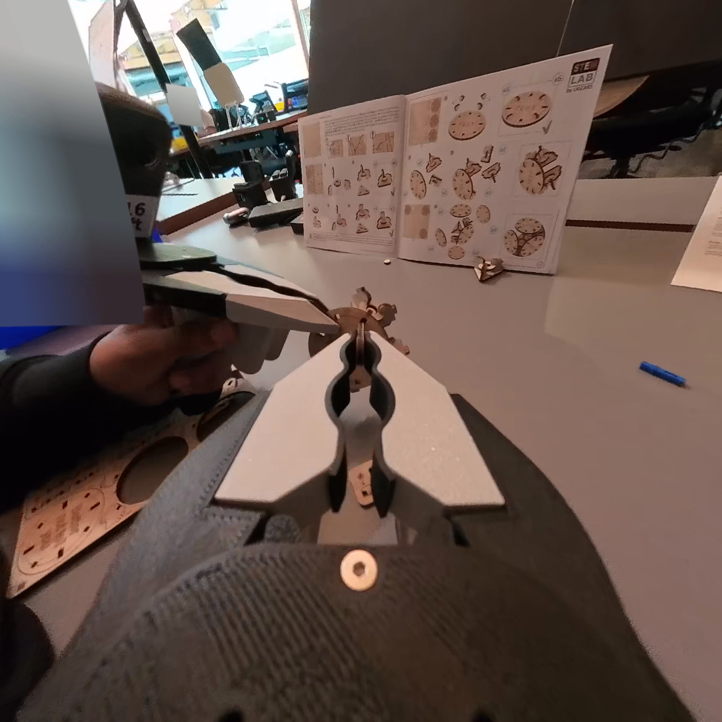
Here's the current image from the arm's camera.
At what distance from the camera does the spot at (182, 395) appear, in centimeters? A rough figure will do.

Roughly 24 centimeters.

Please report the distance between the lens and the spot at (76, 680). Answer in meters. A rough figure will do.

Somewhere near 0.04 meters.

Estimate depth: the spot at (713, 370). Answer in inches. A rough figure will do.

Looks like 8 inches.

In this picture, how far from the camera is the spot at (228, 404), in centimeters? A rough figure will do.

I'd estimate 27 centimeters.

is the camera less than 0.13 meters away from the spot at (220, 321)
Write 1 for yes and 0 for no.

0

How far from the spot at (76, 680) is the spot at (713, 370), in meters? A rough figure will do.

It's about 0.31 meters.

